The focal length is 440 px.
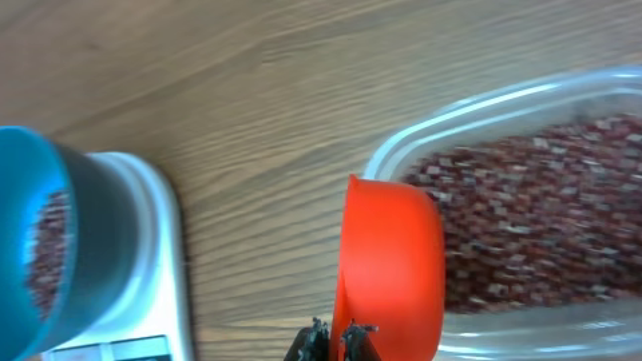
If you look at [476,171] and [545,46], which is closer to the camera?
[476,171]

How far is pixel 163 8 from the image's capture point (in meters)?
0.42

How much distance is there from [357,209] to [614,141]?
0.15 m

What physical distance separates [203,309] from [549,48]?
30.8 centimetres

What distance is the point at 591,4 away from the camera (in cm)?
25.2

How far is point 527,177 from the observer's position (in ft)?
0.73

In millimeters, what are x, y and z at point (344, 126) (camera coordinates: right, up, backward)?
(17, 39, -315)

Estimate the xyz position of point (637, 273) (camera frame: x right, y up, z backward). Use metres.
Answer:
(0.149, -0.044, -0.194)

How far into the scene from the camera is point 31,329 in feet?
1.14

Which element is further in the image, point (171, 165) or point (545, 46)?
point (171, 165)

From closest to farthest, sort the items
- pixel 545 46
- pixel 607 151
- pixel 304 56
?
pixel 607 151 < pixel 545 46 < pixel 304 56

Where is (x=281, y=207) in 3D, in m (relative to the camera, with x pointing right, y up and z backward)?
(-0.029, -0.021, -0.329)

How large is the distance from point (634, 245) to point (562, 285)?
39 mm

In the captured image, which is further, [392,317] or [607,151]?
[607,151]

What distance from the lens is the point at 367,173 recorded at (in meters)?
0.22

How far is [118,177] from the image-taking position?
348 millimetres

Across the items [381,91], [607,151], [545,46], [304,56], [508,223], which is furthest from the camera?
[304,56]

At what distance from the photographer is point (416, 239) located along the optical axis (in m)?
0.12

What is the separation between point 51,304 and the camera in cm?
35.5

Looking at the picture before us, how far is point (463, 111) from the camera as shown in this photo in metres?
0.20

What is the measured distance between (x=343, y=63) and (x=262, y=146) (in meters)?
0.09

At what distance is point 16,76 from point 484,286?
1.804ft

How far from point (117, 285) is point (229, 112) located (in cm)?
15.7
